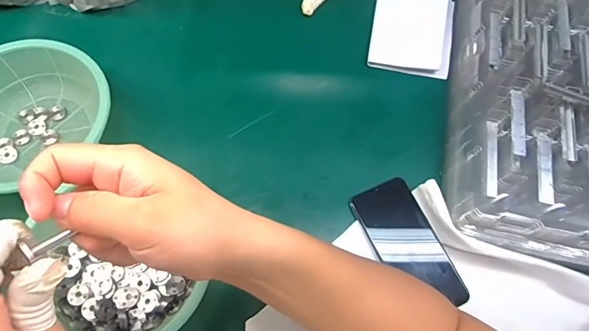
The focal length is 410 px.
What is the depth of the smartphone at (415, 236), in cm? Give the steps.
Opposite edges: (385, 181), (457, 306)
Physical span parallel to the image plane ≈ 16.3 cm
Apparent span = √((457 - 385)² + (306 - 181)²) = 144 px
Depth = focal length · physical span / apparent span = 410 · 16.3 / 144 = 46.4 cm
